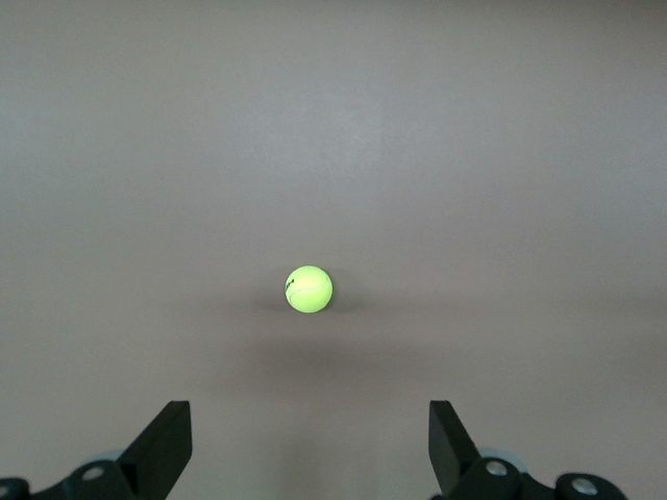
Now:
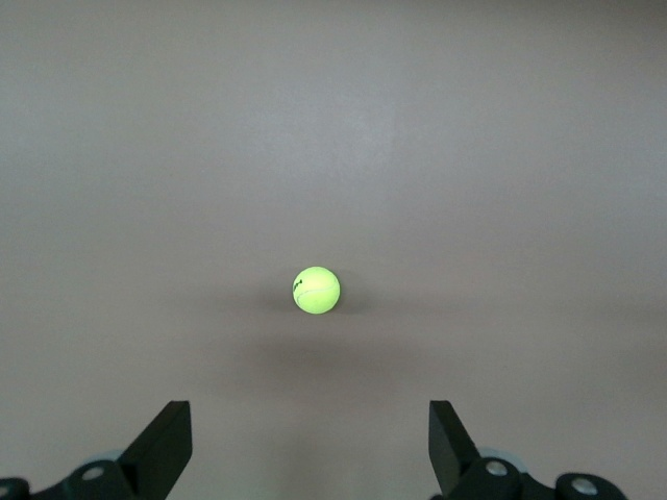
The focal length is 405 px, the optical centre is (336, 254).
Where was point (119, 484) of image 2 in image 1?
on the gripper
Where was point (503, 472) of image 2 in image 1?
on the gripper
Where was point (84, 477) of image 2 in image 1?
on the gripper
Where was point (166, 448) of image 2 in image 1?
on the gripper
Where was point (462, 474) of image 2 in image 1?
on the gripper
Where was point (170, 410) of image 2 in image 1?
on the gripper
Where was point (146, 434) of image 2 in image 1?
on the gripper
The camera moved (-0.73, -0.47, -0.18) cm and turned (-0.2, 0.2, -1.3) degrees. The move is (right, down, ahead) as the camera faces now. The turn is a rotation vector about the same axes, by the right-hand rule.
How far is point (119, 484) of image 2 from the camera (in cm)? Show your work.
Match in image 1: it moves with the camera, so can't triangulate
Depth by eye ≈ 9.7 cm
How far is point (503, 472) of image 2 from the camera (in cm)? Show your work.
Match in image 1: it moves with the camera, so can't triangulate
Depth by eye ≈ 10.2 cm
